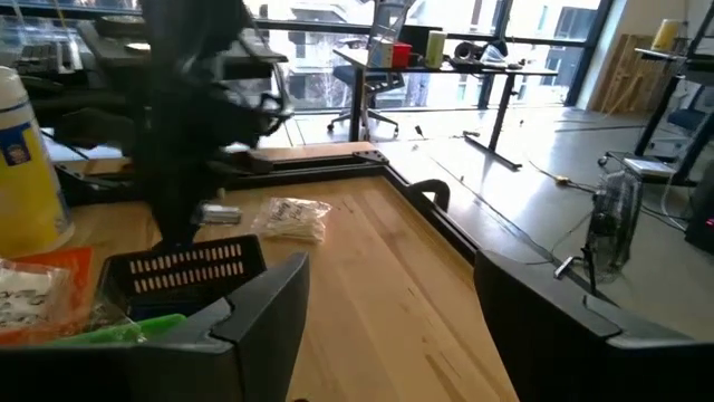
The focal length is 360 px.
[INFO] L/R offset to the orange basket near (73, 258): left: 0.311 m
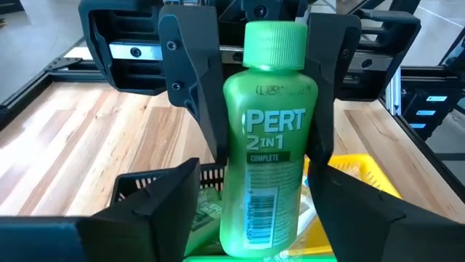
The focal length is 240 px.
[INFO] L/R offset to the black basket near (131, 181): left: 0.134 m
